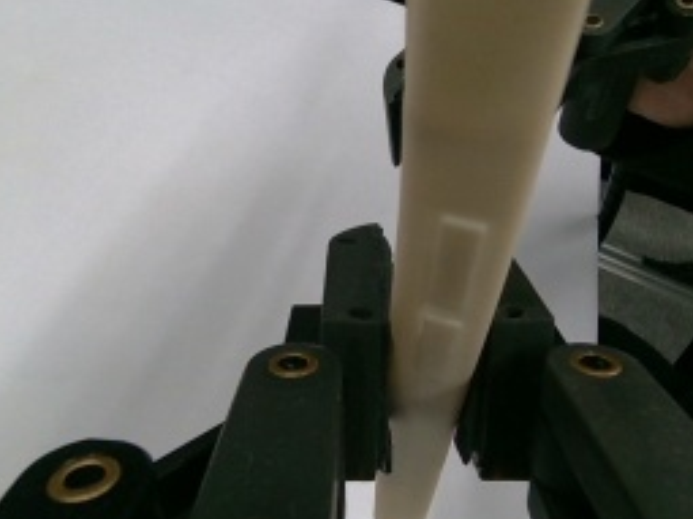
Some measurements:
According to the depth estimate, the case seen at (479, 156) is 6 centimeters from the camera.
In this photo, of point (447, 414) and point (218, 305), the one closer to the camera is point (447, 414).
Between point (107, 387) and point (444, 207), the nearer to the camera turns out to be point (444, 207).
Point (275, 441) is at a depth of 6 centimeters.
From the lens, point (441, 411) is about 9 centimeters away.
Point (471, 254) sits 7 centimeters from the camera.
